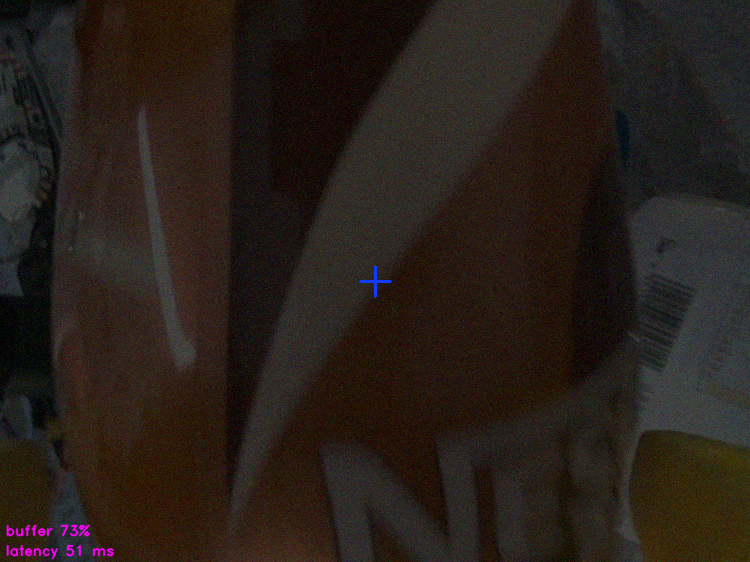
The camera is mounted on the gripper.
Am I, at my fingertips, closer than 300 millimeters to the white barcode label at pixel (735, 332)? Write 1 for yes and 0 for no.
1
